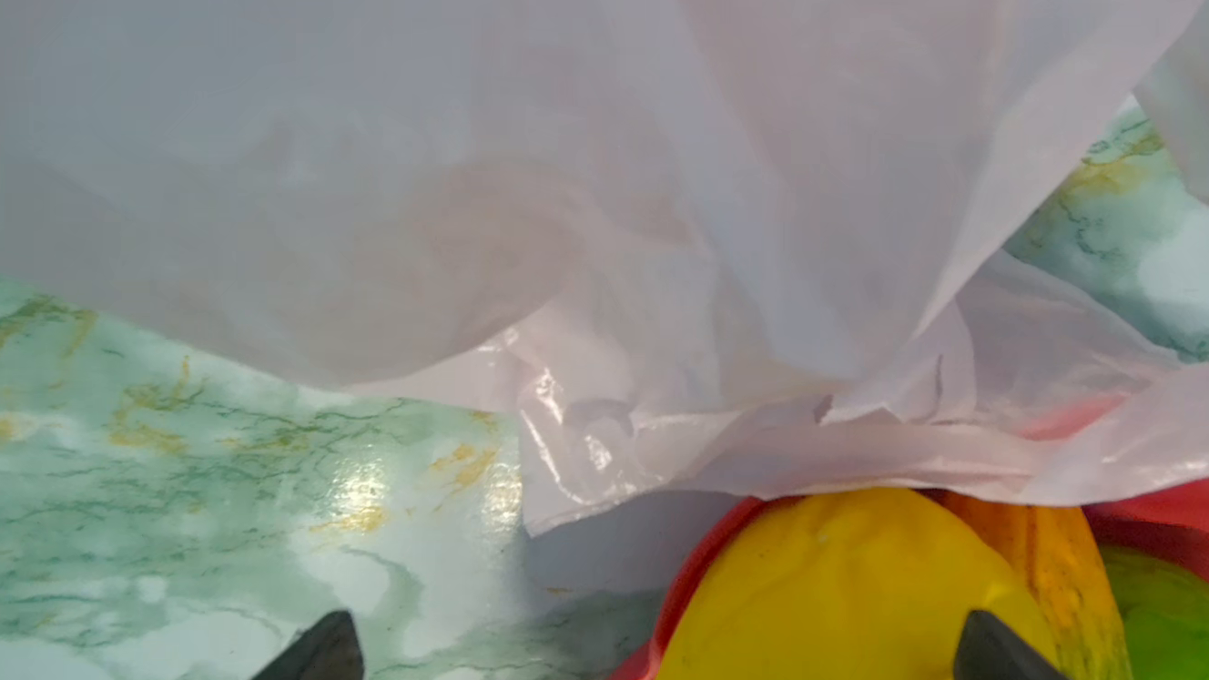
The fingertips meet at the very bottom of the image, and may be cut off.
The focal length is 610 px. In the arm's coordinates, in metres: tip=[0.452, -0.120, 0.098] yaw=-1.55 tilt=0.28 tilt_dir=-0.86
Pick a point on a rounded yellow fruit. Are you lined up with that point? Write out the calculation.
Rounded yellow fruit: pixel (812, 665)
Where the gripper would land: (581, 403)
Offset right in the picture ≈ 0.032 m
Offset up in the picture ≈ -0.016 m
Picture right, in the arm's axes = (cos(yaw), sin(yaw)) = (cos(-1.55), sin(-1.55)) = (0.021, -1.000)
Picture up, in the arm's axes = (-sin(yaw), cos(yaw)) = (1.000, 0.021)
Move = offset right × picture right + offset up × picture up = 0.032 × (0.021, -1.000) + (-0.016) × (1.000, 0.021) = (-0.015, -0.032) m
Target = tip + move = (0.452, -0.120) + (-0.015, -0.032) = (0.437, -0.152) m
Length of the move = √((-0.015)² + (-0.032)²) = 0.035 m
Lined up (within 0.02 m)? 0.035 ≥ 0.02, so no
